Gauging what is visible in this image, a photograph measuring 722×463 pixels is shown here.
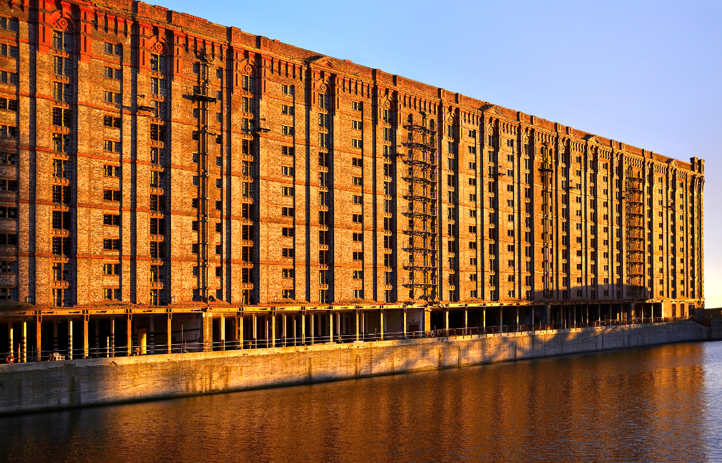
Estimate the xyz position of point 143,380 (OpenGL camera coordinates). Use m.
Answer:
(-19.56, -13.36, -68.94)

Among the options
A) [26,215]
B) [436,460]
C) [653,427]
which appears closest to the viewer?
[436,460]

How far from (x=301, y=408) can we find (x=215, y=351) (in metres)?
16.1

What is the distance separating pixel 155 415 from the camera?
60.9m

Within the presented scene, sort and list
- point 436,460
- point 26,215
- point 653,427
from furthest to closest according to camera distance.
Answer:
point 26,215 > point 653,427 > point 436,460

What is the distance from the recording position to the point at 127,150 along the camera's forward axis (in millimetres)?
76750

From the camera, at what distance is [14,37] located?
7006 centimetres

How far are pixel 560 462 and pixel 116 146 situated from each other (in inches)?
2044

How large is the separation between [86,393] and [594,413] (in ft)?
141

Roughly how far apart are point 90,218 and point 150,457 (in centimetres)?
3261

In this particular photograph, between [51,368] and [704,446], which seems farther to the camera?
[51,368]

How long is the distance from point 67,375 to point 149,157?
24141 mm

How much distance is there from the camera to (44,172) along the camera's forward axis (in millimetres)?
70562

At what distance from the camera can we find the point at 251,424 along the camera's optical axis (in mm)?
58062

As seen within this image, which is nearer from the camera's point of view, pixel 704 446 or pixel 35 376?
pixel 704 446

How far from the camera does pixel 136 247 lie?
251 feet

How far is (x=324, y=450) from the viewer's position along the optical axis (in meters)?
49.9

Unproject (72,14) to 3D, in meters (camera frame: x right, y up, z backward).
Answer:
(-27.76, 20.82, -73.69)

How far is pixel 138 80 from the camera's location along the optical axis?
77.7 metres

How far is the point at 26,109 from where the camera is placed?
7006 cm

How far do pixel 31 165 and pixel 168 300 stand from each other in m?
18.8

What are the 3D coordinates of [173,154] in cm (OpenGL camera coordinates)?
(-1950, 806, -7988)

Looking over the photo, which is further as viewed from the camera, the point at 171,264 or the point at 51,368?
the point at 171,264
